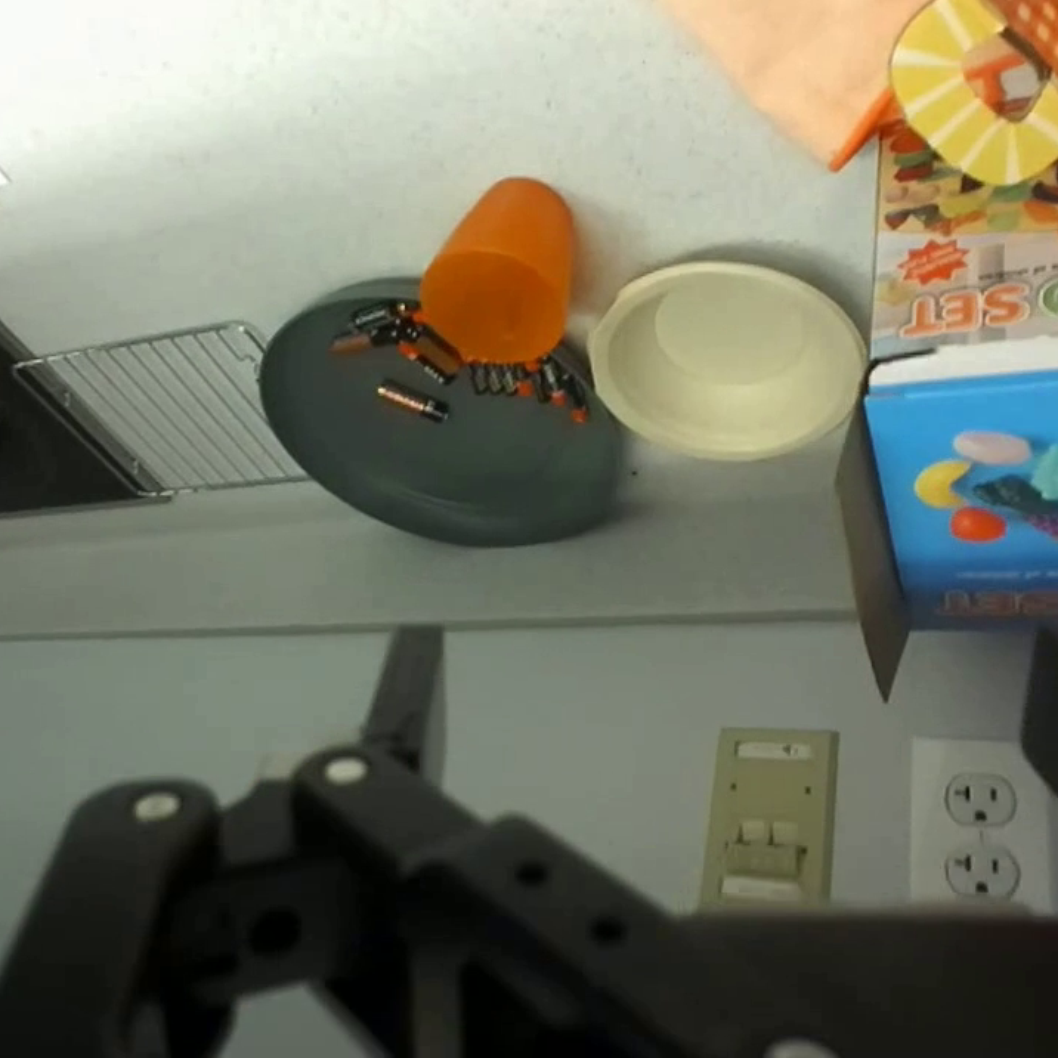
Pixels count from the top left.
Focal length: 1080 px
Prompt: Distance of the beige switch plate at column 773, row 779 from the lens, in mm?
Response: ~633 mm

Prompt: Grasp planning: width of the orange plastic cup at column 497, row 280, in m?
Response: ~0.072 m

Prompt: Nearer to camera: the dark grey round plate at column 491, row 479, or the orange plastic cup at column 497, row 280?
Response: The orange plastic cup

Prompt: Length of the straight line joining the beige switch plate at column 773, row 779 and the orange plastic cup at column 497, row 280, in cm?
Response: ~32.7 cm

